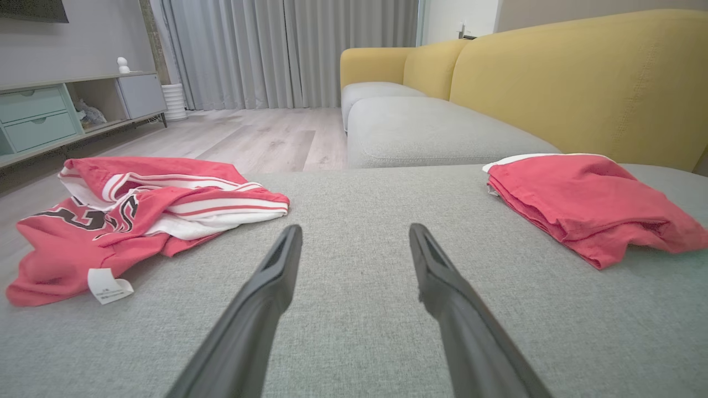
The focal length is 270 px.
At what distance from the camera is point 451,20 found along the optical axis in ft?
7.43

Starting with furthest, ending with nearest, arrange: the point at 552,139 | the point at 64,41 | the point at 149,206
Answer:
the point at 64,41, the point at 552,139, the point at 149,206

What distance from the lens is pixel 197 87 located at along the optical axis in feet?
11.18

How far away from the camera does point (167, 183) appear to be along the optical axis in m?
0.33

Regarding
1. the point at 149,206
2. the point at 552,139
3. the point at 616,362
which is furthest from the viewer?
the point at 552,139

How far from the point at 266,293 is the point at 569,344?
207 millimetres

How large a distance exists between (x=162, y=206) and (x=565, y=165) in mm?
429

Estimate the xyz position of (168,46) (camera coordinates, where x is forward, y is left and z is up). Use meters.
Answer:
(3.146, 2.234, 1.994)

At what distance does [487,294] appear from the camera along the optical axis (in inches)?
8.21

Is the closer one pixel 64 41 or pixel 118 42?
pixel 64 41

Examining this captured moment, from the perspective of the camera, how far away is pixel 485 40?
1.26m

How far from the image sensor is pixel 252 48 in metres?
3.26

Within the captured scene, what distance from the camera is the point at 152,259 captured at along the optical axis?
0.825 ft

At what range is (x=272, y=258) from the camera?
8.8 cm

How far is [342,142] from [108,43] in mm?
2298

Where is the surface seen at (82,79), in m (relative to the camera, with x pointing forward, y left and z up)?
(1.709, 1.831, 0.889)

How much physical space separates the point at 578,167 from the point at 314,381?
335 millimetres

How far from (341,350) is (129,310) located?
6.66 inches

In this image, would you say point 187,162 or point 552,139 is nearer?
point 187,162

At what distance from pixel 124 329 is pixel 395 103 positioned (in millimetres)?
1200

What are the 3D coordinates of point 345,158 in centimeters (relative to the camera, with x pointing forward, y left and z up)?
(169.4, 5.5, 33.1)

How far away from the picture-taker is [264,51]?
10.769ft

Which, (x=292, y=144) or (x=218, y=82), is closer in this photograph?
(x=292, y=144)
